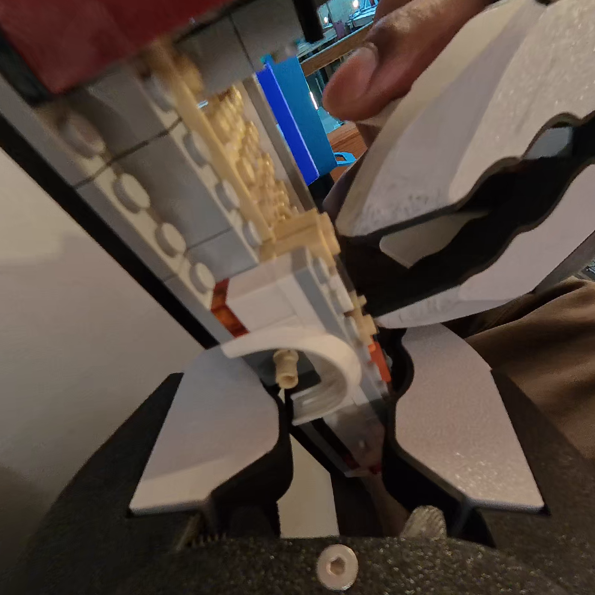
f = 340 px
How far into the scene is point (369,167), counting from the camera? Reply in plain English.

The range from the camera to point (369,167) is 7.4 centimeters.

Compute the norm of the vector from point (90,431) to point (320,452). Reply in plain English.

The Euclidean distance from point (90,431) to point (320,452) measures 7.6 centimeters.

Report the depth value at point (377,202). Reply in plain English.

In this image, the depth of point (377,202) is roughly 7.1 centimeters.

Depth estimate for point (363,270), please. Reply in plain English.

Point (363,270) lies at roughly 10.9 centimeters from the camera.

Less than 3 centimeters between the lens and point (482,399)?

No.

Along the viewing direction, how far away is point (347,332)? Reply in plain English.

Looking through the camera, point (347,332) is about 7.0 centimeters away.

